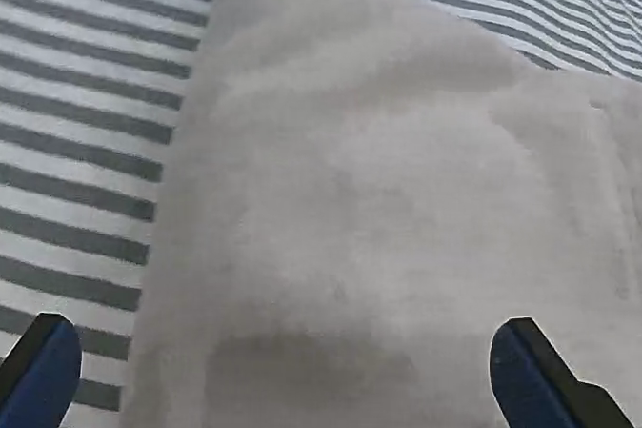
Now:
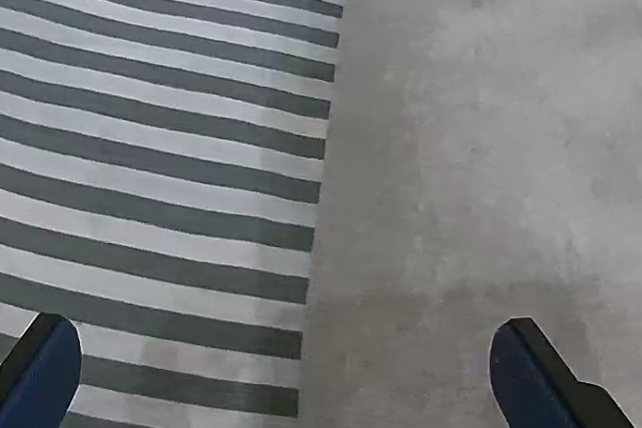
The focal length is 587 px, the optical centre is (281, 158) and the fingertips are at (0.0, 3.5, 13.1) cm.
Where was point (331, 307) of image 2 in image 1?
[150, 360]
